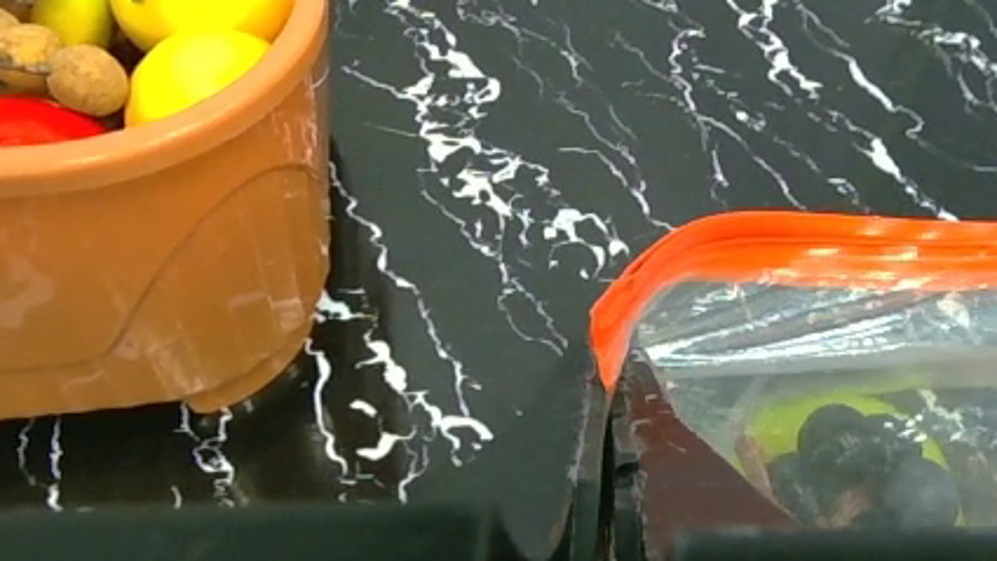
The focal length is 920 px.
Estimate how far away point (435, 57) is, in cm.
54.3
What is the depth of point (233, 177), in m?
0.282
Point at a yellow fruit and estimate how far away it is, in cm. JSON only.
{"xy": [186, 66], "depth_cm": 30.7}
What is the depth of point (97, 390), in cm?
33.5
